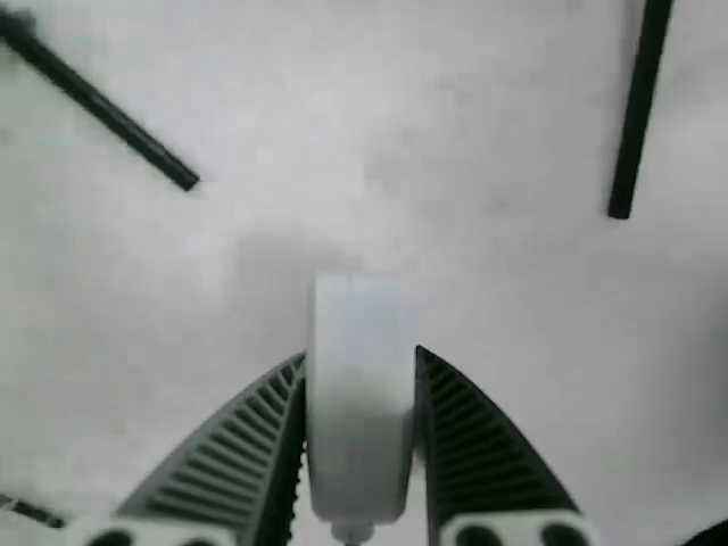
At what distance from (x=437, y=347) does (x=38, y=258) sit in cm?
11.4

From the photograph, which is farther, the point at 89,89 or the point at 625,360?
the point at 625,360

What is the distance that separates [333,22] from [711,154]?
9.3 centimetres

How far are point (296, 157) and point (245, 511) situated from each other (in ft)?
0.246

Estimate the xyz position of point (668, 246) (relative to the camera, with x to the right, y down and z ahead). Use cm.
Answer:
(8.3, -0.6, 13.6)

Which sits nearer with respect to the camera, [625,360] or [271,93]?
[271,93]

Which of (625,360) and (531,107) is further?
(625,360)

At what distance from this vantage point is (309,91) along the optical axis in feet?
0.367

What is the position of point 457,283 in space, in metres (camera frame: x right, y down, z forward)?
(0.029, 0.004, 0.141)

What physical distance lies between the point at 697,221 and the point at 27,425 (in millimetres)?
210

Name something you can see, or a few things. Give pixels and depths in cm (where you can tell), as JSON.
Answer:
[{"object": "white table", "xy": [377, 138], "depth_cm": 11.8}, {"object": "white block", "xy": [360, 397]}]

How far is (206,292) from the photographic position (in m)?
0.142

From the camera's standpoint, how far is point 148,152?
114 millimetres

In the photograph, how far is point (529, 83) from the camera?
0.112 m

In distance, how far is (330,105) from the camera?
0.373 ft

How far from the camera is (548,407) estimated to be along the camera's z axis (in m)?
0.170

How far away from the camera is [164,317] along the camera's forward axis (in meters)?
0.148

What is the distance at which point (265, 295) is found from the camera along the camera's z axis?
0.143m
